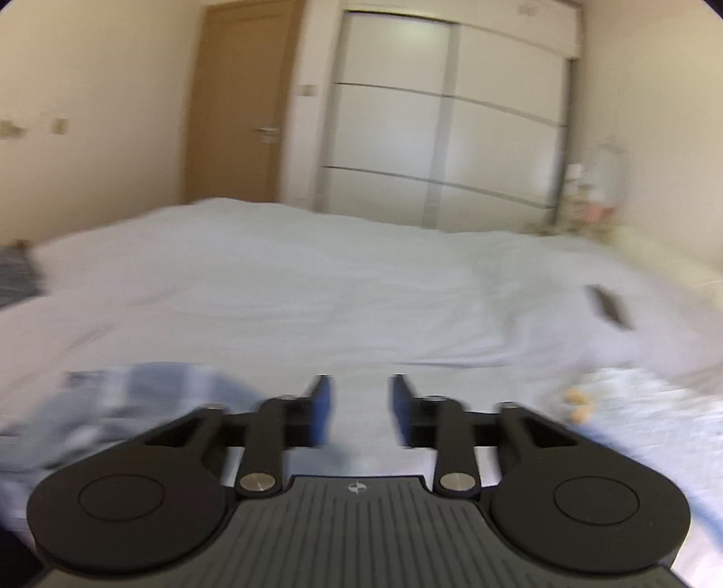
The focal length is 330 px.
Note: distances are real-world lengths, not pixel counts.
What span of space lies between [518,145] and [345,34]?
3.617ft

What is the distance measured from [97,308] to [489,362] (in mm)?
566

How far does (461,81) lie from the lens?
1401mm

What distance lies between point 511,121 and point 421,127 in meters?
0.484

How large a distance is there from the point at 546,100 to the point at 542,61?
23.7cm

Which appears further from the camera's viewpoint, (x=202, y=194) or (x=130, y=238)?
(x=202, y=194)

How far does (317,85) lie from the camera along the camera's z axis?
151.4 centimetres

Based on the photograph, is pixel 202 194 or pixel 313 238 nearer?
pixel 313 238

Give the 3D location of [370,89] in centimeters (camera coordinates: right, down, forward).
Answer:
(7.1, -112.5, 150.8)

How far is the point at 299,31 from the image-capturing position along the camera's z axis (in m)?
1.386

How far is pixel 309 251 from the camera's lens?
2.547ft

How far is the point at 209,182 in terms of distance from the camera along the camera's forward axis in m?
1.840

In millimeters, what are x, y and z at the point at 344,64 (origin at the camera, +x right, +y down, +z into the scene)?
(-69, -1278, 1466)

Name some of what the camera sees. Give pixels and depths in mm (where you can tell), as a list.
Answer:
- garment [136, 398]
- bare sheet [316, 294]: 565 mm

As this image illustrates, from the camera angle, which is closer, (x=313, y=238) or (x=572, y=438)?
(x=572, y=438)

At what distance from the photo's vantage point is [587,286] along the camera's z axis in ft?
1.938

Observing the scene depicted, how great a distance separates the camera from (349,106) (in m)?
1.564

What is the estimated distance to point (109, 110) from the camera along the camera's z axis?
3.966 feet
